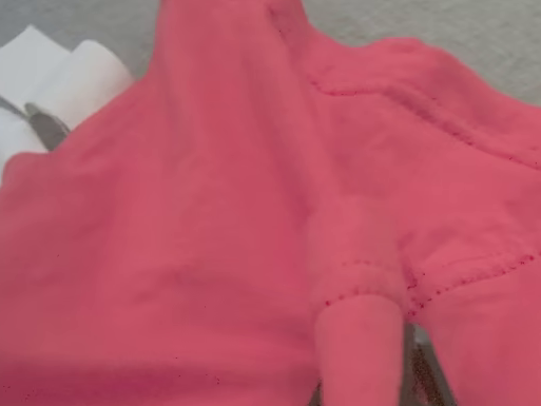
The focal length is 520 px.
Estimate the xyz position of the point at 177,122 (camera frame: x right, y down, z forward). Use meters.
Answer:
(-0.021, -0.018, 0.134)

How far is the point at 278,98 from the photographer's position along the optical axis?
0.439 feet

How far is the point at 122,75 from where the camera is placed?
6.62 inches

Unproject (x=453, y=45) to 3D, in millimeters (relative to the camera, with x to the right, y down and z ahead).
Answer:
(57, -49, 165)

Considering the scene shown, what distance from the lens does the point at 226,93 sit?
13.8 centimetres

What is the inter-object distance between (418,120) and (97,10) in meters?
0.129

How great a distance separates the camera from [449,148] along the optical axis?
12.5cm

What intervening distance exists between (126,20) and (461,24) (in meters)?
0.112

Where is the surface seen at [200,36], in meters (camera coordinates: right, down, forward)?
(-0.017, -0.042, 0.149)

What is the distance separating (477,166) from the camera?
12.0 cm

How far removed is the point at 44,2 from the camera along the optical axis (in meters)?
0.217

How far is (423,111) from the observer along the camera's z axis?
0.131m

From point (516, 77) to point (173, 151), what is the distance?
0.327 ft

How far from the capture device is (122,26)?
0.198m

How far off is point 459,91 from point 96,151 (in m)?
0.090

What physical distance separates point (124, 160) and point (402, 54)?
74 millimetres

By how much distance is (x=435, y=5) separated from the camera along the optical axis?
0.594 feet
